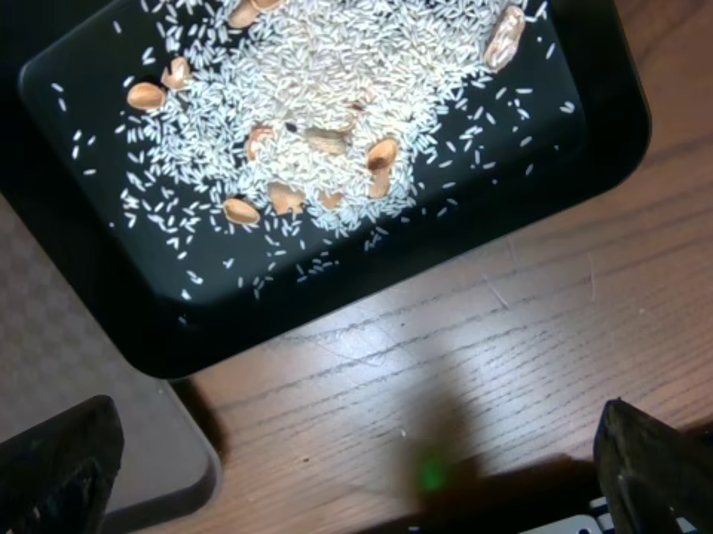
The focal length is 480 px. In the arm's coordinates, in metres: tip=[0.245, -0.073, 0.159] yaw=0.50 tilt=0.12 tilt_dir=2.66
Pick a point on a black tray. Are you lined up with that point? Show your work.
Black tray: pixel (21, 49)
Going straight down, the gripper lands at: (376, 228)
Gap right in the image ~ -0.173 m
Gap up in the image ~ 0.088 m
Image right, in the arm's axes = (cos(yaw), sin(yaw)) = (cos(0.50), sin(0.50)) = (0.878, 0.479)
Image up, in the arm's axes = (-sin(yaw), cos(yaw)) = (-0.479, 0.878)
Move = gap right * image right + gap up * image up = -0.173 * (0.878, 0.479) + 0.088 * (-0.479, 0.878) = (-0.194, -0.006) m
New position = tip + move = (0.245, -0.073) + (-0.194, -0.006) = (0.051, -0.079) m
Length of the move = sqrt((-0.194)**2 + (-0.006)**2) = 0.194 m
Lined up (within 0.02 m)? 0.194 >= 0.02, so no
